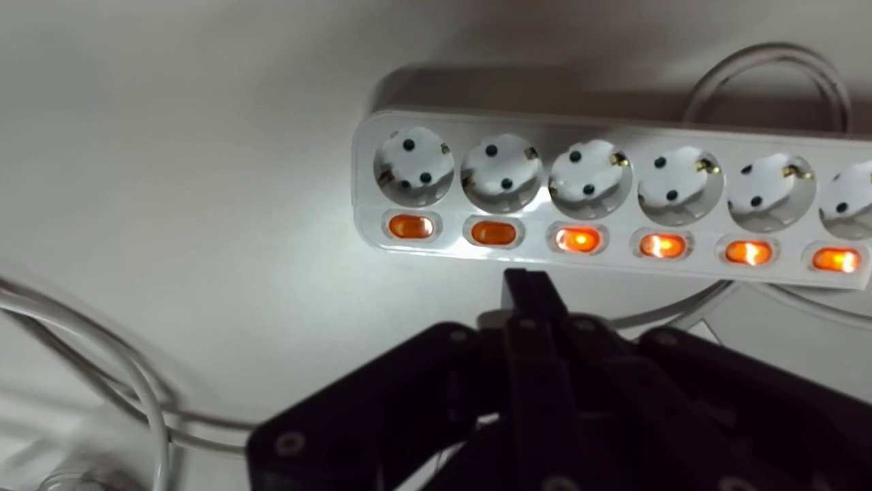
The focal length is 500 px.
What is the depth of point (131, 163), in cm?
28.3
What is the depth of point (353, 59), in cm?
26.3
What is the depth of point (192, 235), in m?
0.299
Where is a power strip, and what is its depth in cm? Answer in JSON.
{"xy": [620, 232], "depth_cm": 24.9}
